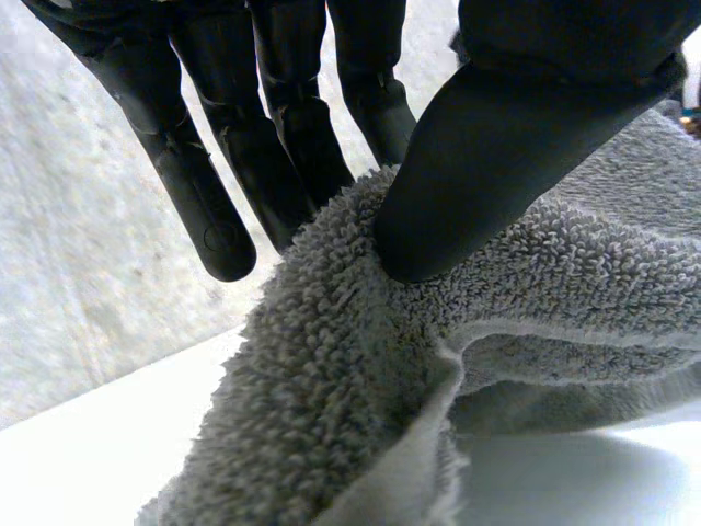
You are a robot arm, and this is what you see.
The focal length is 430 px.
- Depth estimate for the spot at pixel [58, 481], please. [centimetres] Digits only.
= 42.9
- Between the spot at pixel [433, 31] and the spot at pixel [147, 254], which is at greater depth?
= spot at pixel [433, 31]
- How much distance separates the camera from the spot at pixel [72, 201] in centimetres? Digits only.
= 62.2
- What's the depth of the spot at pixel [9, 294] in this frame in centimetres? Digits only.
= 57.4
